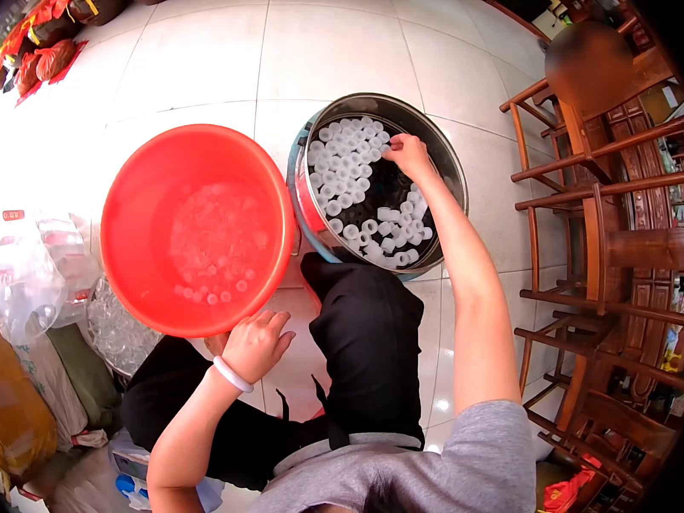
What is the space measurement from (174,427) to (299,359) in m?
0.494

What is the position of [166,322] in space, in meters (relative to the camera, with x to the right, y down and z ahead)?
(-0.312, 0.119, 0.384)

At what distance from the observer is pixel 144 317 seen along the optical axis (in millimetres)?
339

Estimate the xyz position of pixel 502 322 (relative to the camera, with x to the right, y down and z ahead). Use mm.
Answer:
(183, 73, 250)

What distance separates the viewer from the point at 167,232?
527mm

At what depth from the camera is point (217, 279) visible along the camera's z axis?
57.9cm

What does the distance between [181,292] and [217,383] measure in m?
0.322

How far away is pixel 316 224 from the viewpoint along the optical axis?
0.396 metres

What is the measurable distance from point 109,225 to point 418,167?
1.772ft

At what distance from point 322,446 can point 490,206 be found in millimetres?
941

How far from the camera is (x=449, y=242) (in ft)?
1.115

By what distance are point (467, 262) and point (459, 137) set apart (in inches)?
29.80

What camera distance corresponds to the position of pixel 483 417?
17.7 cm

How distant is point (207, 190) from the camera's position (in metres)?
0.509

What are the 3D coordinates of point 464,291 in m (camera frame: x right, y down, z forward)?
(0.156, 0.044, 0.307)

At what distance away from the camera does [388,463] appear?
0.633 ft

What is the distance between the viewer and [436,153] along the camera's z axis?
49.7 centimetres

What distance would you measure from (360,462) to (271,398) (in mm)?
588
